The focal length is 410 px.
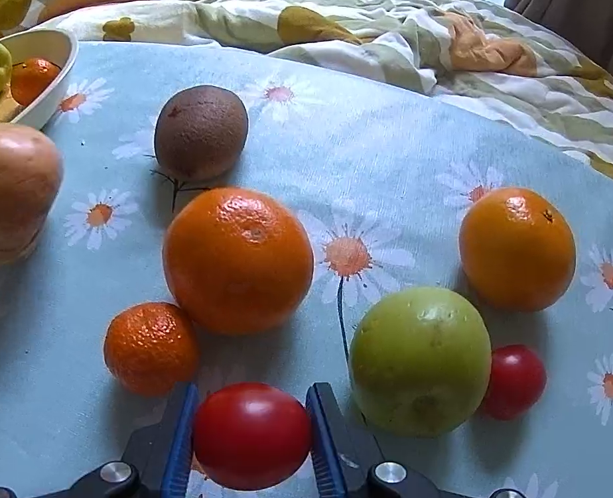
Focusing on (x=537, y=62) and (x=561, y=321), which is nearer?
(x=561, y=321)

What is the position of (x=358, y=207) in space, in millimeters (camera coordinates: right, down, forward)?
(27, -22, 210)

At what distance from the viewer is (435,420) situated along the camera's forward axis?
4.84 inches

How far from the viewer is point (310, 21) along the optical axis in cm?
62.0

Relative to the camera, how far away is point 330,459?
0.084 m

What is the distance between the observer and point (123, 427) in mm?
138

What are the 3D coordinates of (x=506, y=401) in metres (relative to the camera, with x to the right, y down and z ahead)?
(0.082, 0.057, 0.141)

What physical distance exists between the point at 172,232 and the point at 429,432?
0.118 meters

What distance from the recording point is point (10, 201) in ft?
0.440

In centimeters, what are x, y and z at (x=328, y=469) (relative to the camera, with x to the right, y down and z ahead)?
(0.6, 4.9, 8.2)

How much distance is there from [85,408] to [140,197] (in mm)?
113

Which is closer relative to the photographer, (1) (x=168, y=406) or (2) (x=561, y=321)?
(1) (x=168, y=406)

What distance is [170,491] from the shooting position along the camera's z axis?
6.9 cm

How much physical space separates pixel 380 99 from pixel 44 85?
0.776 feet

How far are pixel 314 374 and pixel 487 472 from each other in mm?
87

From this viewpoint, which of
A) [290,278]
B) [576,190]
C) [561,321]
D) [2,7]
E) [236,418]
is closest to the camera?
[236,418]

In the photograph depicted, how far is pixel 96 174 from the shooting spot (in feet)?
0.698

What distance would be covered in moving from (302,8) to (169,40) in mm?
241

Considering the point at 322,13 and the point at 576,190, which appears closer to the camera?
the point at 576,190

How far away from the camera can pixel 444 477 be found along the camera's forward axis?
13.8 centimetres

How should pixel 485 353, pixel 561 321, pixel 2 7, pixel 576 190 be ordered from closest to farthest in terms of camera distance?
pixel 485 353 < pixel 561 321 < pixel 576 190 < pixel 2 7

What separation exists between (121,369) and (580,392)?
211mm

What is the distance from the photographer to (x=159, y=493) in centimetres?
6.5
